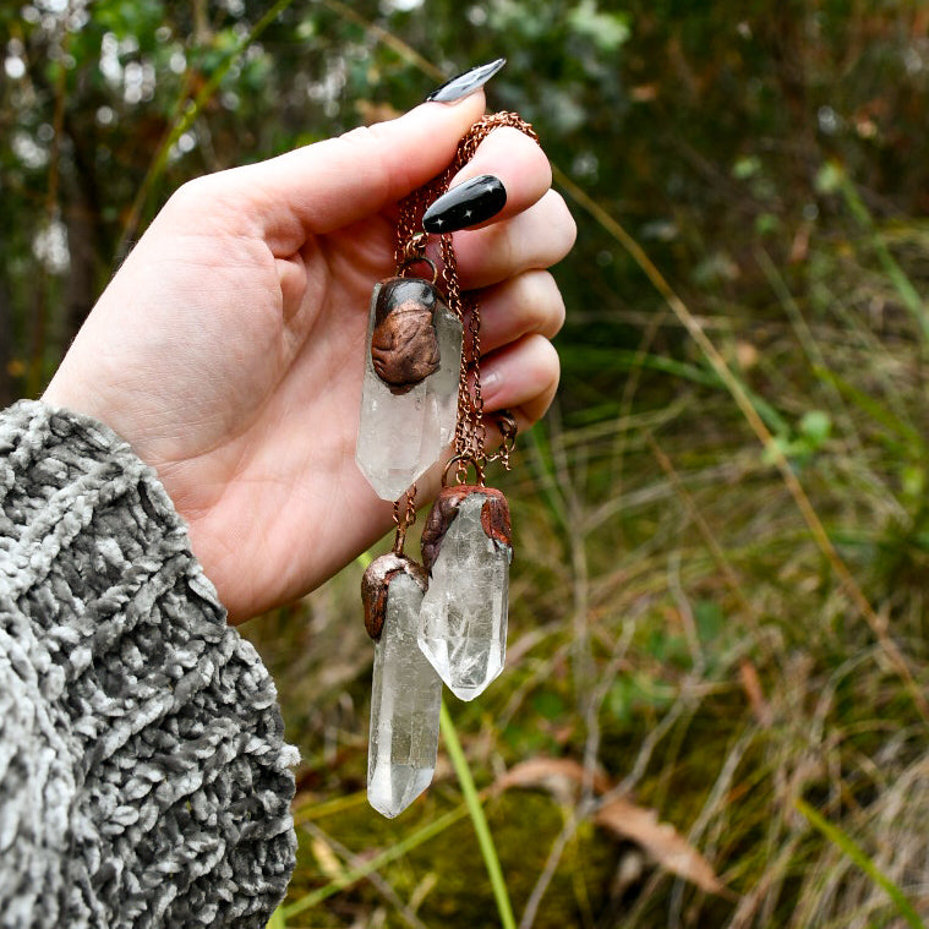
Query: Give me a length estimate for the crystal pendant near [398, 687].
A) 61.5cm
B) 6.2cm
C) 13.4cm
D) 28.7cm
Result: B
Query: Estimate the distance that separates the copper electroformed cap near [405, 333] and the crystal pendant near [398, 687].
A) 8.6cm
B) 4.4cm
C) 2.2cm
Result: A
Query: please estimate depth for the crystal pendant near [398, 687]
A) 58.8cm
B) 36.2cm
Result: B
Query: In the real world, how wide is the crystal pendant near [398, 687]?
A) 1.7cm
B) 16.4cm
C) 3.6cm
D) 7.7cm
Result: A
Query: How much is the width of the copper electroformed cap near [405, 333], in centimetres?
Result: 1.5cm.
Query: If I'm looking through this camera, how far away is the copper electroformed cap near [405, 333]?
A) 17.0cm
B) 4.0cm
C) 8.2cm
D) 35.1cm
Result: D
